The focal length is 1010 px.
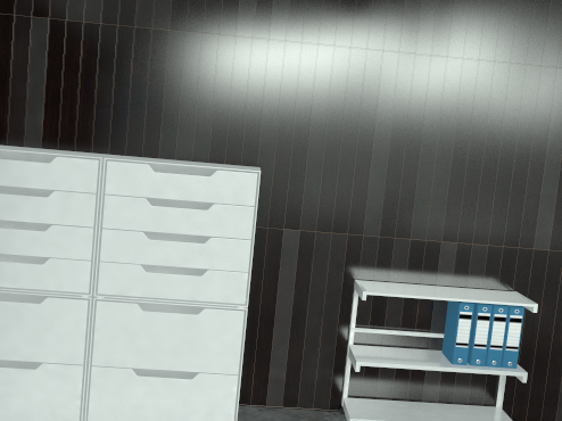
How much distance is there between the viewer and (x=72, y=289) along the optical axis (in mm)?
4237

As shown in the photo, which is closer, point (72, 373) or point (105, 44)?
point (72, 373)

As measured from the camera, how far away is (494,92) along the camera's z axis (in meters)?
4.81

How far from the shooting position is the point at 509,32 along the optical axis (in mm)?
4793

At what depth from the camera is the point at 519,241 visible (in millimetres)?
4864

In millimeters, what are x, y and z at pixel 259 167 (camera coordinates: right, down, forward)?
(-95, -196, 4710)

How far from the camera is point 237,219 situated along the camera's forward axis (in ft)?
13.9

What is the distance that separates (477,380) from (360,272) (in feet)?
2.65

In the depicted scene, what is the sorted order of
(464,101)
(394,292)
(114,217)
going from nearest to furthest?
(114,217) < (394,292) < (464,101)

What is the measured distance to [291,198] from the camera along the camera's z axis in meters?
4.82

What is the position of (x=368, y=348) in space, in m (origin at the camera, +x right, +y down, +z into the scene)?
(0.42, 0.66, 4.80)

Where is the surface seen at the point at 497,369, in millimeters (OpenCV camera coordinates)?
(994, 728, 4547)

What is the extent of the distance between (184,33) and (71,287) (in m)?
1.32

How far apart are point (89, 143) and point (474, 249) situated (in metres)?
1.90

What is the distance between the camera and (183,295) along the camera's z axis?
13.9ft

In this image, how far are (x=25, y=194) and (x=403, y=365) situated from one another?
1.91 meters

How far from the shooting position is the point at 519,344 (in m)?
4.58

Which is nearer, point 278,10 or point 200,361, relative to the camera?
point 200,361

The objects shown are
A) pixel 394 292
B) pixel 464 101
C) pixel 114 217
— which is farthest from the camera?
pixel 464 101

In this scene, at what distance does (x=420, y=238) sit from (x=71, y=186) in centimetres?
168

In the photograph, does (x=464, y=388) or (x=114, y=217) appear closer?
(x=114, y=217)

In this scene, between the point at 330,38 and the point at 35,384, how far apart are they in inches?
80.7

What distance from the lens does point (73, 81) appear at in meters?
4.76
